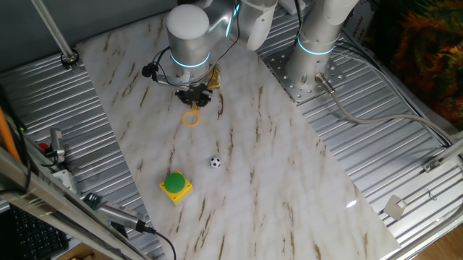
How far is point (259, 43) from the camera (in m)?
0.825
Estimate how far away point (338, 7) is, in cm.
91.1
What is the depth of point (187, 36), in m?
0.739
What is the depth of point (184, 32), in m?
0.729
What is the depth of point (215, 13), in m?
0.774
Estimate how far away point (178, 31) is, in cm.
72.9
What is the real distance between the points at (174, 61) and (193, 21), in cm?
18.4
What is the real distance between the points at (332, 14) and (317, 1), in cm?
5.7
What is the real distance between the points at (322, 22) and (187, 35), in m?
0.447
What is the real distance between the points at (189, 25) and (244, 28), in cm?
14.9
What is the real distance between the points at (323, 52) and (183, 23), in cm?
55.0
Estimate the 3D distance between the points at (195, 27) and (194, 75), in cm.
19.1
